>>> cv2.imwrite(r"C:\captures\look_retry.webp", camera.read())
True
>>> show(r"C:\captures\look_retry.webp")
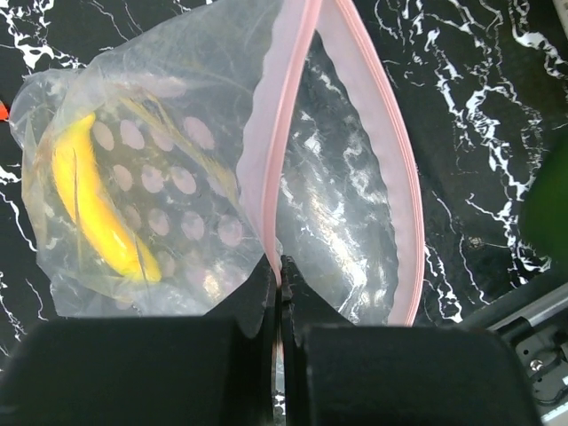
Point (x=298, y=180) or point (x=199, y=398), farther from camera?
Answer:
point (x=298, y=180)
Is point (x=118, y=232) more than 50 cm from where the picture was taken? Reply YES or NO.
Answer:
NO
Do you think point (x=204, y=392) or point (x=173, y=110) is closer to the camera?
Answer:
point (x=204, y=392)
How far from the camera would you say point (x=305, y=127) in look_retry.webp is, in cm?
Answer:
34.6 cm
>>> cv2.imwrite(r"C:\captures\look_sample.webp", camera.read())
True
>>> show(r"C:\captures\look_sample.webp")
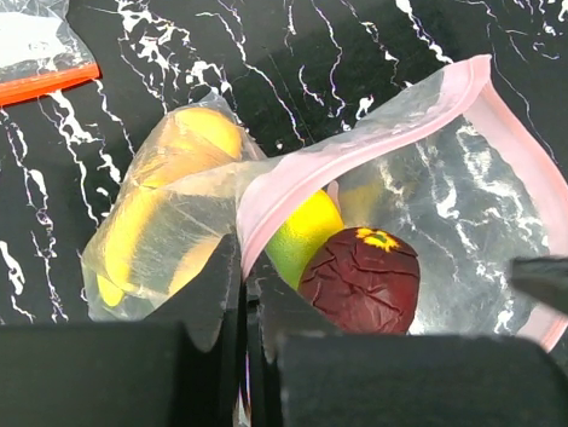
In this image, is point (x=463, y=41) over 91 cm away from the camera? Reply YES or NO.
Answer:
NO
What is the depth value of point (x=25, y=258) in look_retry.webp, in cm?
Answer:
34.9 cm
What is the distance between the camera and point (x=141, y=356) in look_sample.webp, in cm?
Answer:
3.3 cm
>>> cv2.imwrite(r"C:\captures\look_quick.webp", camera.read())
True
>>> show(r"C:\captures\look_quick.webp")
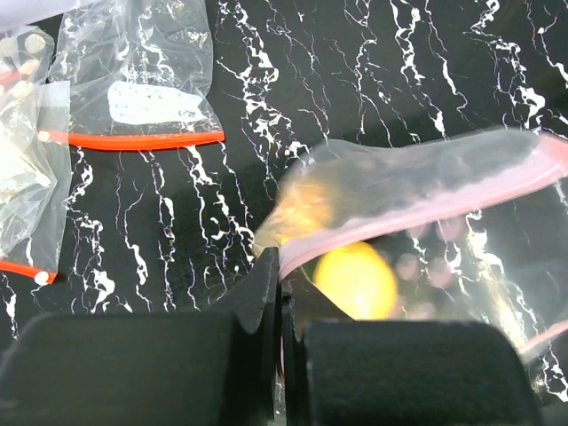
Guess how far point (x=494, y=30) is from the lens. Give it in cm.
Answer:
46.7 cm
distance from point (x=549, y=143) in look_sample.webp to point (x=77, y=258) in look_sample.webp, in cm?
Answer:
42.1 cm
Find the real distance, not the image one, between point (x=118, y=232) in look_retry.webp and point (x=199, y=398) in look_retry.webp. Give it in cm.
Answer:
34.7 cm
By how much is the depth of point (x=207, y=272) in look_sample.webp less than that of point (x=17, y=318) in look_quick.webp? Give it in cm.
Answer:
33.0 cm
